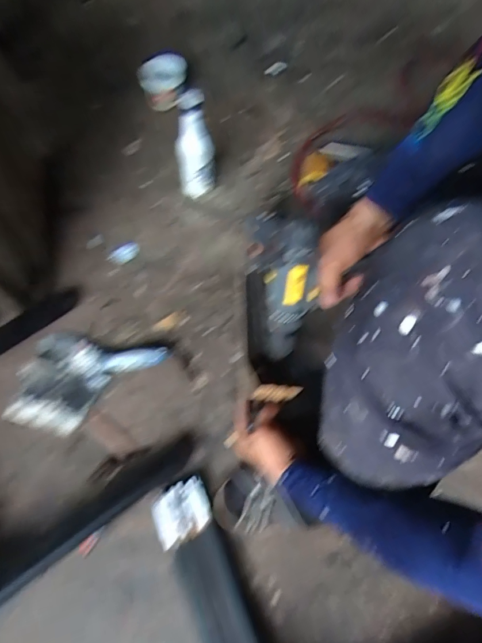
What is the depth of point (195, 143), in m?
0.703
